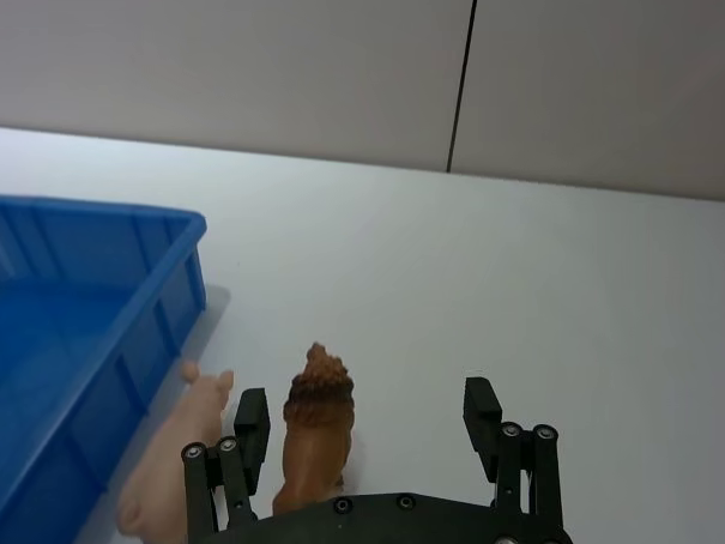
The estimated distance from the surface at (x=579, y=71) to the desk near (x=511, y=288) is 9.6 inches.
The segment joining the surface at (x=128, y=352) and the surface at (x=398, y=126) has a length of 15.3 inches.
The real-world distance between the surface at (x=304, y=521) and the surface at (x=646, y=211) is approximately 20.0 inches.
